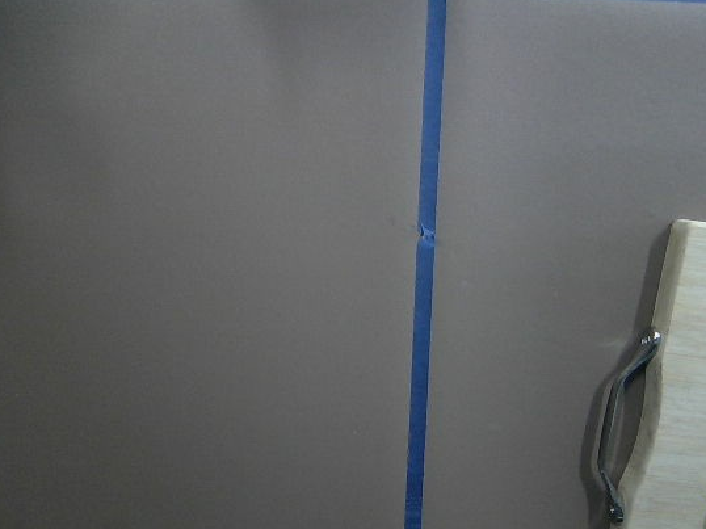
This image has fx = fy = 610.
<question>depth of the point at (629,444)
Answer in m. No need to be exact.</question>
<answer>It's roughly 0.36 meters from the lens.</answer>
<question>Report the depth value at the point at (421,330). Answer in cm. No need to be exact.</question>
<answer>Approximately 35 centimeters.</answer>
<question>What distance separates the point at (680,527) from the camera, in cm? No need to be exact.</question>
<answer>The point at (680,527) sits about 35 centimeters away.</answer>
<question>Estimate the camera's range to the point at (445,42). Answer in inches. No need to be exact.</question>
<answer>Close to 13 inches.</answer>
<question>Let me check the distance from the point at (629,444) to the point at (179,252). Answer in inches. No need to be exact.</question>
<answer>Best guess: 11 inches.</answer>
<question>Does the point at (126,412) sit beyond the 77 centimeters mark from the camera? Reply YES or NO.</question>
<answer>NO</answer>
